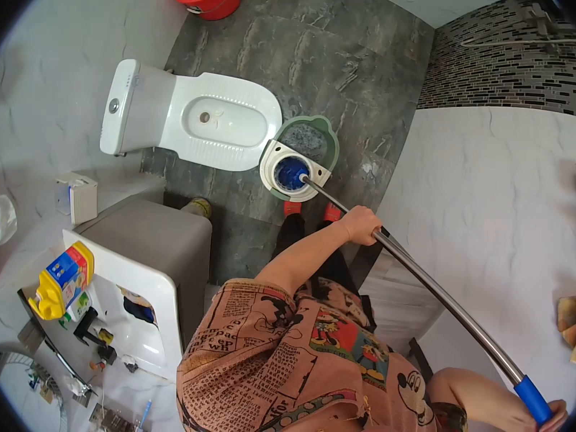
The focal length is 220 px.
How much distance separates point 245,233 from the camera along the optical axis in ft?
4.315

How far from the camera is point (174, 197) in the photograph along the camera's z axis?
1.199 metres

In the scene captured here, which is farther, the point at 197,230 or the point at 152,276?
the point at 197,230

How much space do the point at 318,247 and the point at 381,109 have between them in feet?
3.268

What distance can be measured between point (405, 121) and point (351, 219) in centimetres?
92.9

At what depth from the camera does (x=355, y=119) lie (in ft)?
3.561

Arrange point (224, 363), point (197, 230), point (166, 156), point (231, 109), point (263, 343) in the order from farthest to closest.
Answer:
point (166, 156) > point (231, 109) > point (197, 230) > point (263, 343) > point (224, 363)

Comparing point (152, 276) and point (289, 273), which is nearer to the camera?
point (289, 273)

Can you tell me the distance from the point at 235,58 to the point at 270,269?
43.38 inches

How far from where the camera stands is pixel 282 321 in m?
0.253

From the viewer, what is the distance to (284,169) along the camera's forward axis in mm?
919

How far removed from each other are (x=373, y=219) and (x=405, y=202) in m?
0.620

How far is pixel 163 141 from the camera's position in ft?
3.047

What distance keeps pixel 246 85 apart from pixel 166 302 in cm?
92.0

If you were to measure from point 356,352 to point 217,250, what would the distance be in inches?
49.48

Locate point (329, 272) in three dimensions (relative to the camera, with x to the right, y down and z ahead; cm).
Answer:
(12.2, 16.7, 63.2)

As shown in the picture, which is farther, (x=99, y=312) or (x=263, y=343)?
(x=99, y=312)

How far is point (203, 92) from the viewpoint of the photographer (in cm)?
86.4

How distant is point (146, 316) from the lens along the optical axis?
0.610 meters

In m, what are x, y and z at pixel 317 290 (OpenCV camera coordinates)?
(0.063, 0.160, 0.457)

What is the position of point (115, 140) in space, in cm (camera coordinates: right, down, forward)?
(-64.1, -27.8, 60.0)

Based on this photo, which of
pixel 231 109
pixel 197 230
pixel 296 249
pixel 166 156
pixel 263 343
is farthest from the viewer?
pixel 166 156

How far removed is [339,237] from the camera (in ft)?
1.594
